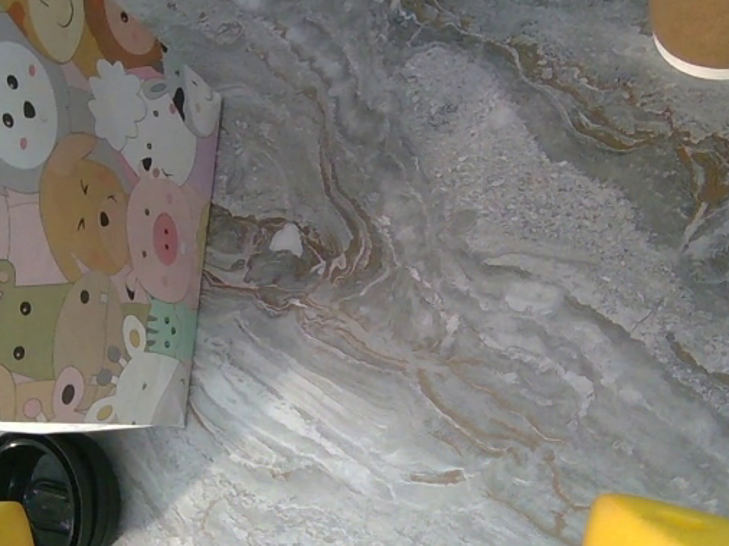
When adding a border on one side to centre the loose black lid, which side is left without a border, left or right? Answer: right
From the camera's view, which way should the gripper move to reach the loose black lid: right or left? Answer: left
